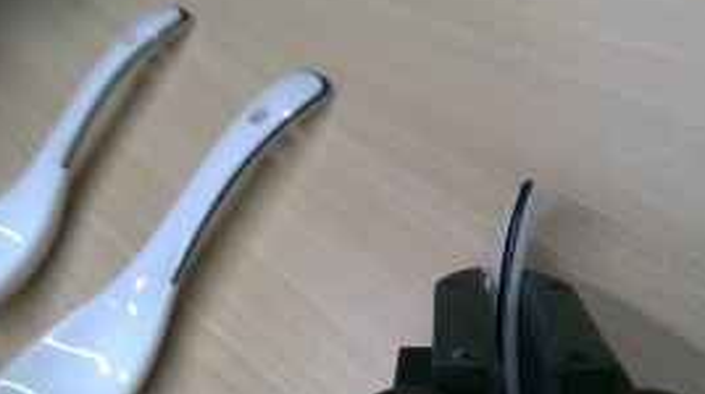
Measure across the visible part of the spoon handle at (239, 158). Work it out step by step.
Actual size ≈ 7.0 cm
Edge pixels: (148, 274), (308, 72)
Size in pixels = √((308 - 148)² + (274 - 72)²) = 258 px
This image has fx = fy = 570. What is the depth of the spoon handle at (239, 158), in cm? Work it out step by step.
Distance = focal length × actual size / size in pixels = 570 × 7.0 / 258 = 15.5 cm
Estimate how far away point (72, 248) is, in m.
0.190
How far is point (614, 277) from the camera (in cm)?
11.2
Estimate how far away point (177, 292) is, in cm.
16.2
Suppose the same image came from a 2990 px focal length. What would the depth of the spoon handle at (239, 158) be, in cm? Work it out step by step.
Distance = focal length × actual size / size in pixels = 2990 × 7.0 / 258 = 81.1 cm
